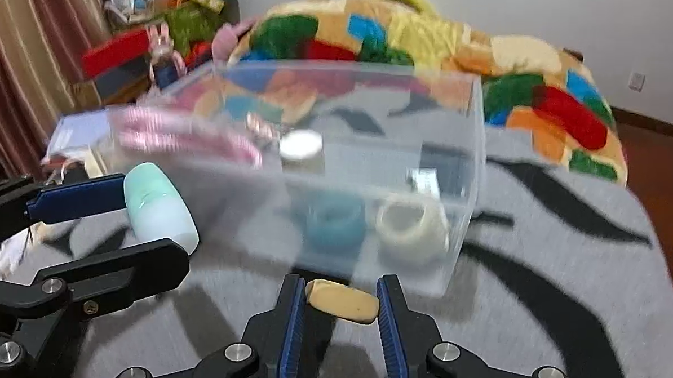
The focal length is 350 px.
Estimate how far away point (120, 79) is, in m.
1.06
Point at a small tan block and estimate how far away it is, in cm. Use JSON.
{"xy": [342, 302], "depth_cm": 11.8}
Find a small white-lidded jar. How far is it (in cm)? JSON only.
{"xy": [301, 148], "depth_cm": 22.1}
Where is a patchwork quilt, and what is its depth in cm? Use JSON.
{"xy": [456, 52], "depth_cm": 72.5}
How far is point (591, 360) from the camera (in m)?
0.14
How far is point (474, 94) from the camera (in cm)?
22.3
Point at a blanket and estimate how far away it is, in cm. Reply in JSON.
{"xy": [569, 334], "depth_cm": 15.1}
